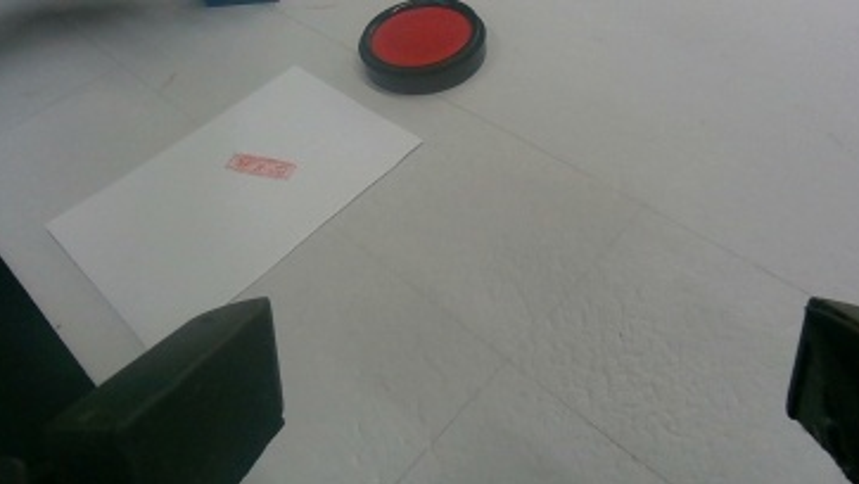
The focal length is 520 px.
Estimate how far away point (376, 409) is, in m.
0.183
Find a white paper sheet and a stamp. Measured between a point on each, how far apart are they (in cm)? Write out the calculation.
White paper sheet: at (181, 233), depth ≈ 23.2 cm
Stamp: at (264, 167), depth ≈ 25.0 cm
Difference in the image plane ≈ 4.5 cm
Depth difference = 25.0 - 23.2 = 1.8 cm
Total distance = √(difference in the image plane² + depth difference²) = √(4.5² + 1.8²) = 4.8 cm
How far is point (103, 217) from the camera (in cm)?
24.1
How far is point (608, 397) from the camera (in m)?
0.178
